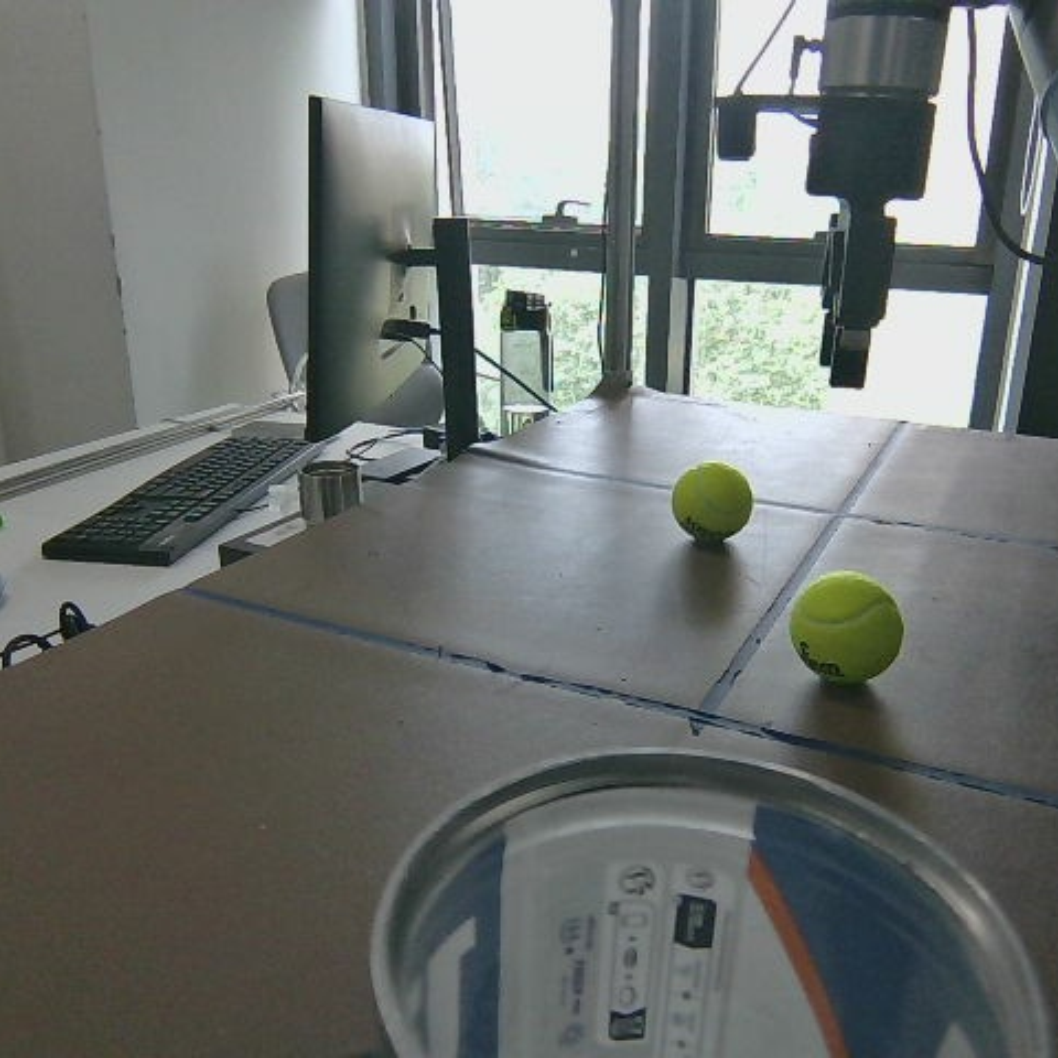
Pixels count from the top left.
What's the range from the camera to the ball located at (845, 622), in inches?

Approx. 24in.

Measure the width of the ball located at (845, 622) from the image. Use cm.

Approx. 6cm.

